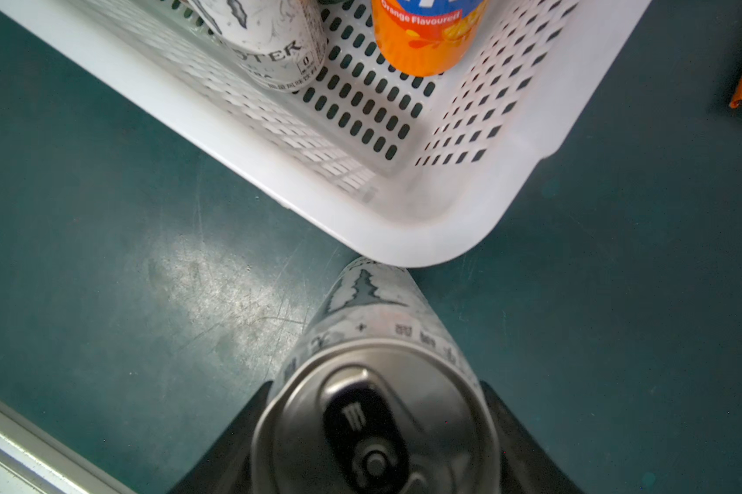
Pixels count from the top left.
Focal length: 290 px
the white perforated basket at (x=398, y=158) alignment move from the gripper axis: 2.0 centimeters right / 4.0 centimeters up.
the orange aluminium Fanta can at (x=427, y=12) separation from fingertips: 15.4 centimeters.
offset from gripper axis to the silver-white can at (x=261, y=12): 4.7 centimeters left / 11.1 centimeters up.
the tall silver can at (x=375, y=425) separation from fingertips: 3.4 centimeters.
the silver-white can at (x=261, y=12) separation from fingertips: 15.1 centimeters.
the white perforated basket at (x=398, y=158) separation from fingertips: 15.1 centimeters.
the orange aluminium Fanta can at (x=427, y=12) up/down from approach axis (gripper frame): 11.3 centimeters up.
